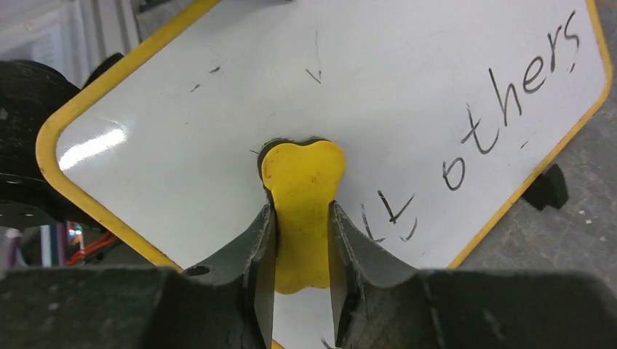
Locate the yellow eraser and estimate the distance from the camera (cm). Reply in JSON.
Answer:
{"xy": [302, 211], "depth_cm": 13.7}

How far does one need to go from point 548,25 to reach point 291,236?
8.28 inches

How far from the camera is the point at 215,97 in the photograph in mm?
131

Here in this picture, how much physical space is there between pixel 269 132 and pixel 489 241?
188 mm

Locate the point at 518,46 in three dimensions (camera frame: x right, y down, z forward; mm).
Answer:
(133, -81, 195)

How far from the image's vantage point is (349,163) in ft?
0.53

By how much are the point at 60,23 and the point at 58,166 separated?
1.262 feet

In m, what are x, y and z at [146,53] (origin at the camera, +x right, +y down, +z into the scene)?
(-0.063, -0.048, 0.122)

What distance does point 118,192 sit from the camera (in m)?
0.12

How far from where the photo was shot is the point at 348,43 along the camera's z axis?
15.2cm

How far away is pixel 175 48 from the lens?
0.12 metres

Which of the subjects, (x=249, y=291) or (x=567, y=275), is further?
(x=249, y=291)

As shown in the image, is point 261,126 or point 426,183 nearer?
point 261,126

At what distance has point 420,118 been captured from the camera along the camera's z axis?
6.91 inches

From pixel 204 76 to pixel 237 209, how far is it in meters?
0.06

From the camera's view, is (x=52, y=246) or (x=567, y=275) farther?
(x=52, y=246)

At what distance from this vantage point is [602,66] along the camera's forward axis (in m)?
0.22

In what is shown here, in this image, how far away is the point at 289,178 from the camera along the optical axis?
0.13m
